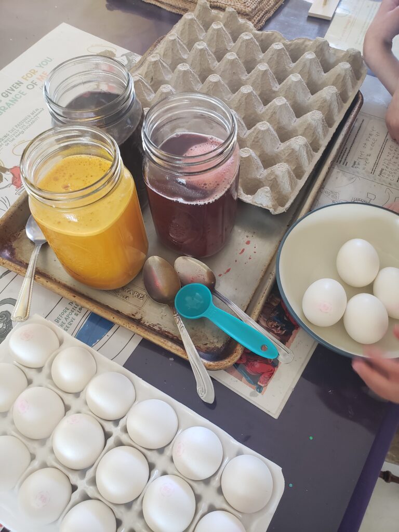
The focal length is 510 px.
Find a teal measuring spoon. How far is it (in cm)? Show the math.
Location: (224, 320)
Endpoints: (178, 291), (276, 356)
Span in the image = √((276 - 178)² + (356 - 291)²) = 118 px
Real span ≈ 10.9 cm
Distance from the camera = focal length × real span / span in the image = 510 × 10.9 / 118 = 47.1 cm
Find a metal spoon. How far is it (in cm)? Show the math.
Location: (166, 295)
Endpoints: (151, 257), (212, 402)
Span in the image = √((212 - 151)² + (402 - 257)²) = 157 px
Real span ≈ 15.2 cm
Distance from the camera = focal length × real span / span in the image = 510 × 15.2 / 157 = 49.4 cm
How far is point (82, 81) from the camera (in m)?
0.52
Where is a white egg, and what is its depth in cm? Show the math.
Location: (78, 441)
Endpoints: (69, 467), (87, 414)
Span in the image = √((87 - 69)² + (467 - 414)²) = 56 px
Real span ≈ 4.6 cm
Distance from the camera = focal length × real span / span in the image = 510 × 4.6 / 56 = 41.9 cm
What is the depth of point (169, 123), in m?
0.50
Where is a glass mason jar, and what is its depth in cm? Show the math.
Location: (86, 204)
Endpoints: (52, 129), (121, 286)
Span in the image = √((121 - 52)² + (286 - 129)²) = 171 px
Real span ≈ 15.2 cm
Distance from the camera = focal length × real span / span in the image = 510 × 15.2 / 171 = 45.3 cm
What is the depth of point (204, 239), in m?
0.51
